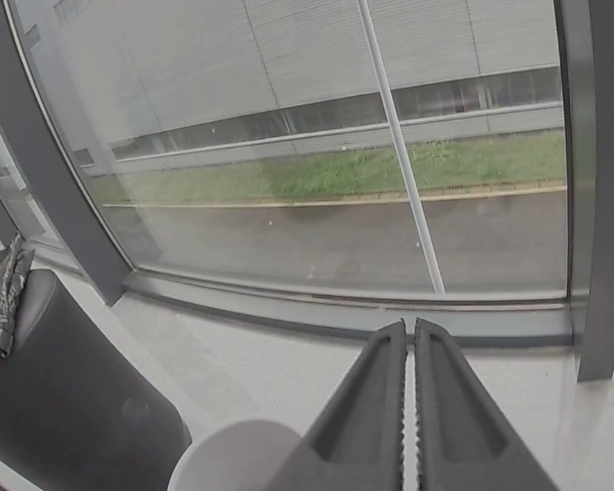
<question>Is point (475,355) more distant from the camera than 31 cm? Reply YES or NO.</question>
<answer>YES</answer>
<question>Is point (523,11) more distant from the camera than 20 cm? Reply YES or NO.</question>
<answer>YES</answer>
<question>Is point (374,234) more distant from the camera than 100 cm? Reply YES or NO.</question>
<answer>NO</answer>
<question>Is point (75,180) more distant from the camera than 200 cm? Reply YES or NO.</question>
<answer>NO</answer>
